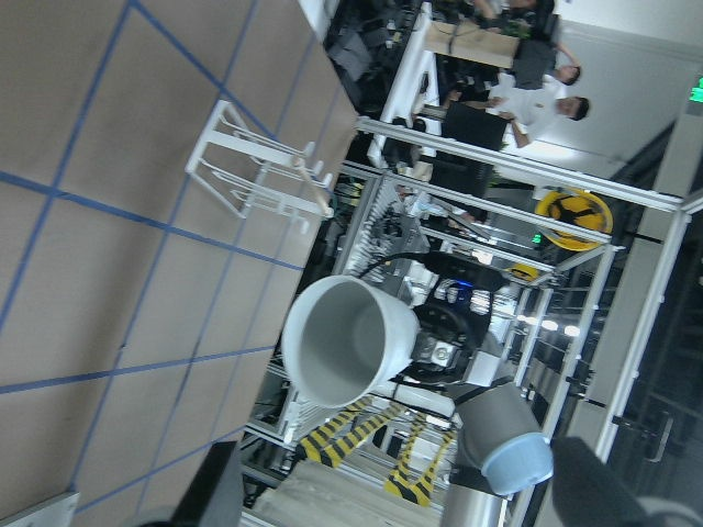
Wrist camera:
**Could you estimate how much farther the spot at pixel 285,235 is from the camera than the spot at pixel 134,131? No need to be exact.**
about 62 cm

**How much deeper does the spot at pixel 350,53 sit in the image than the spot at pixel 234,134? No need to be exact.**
about 55 cm

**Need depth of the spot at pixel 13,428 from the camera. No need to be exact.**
about 63 cm

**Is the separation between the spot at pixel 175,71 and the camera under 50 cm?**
no

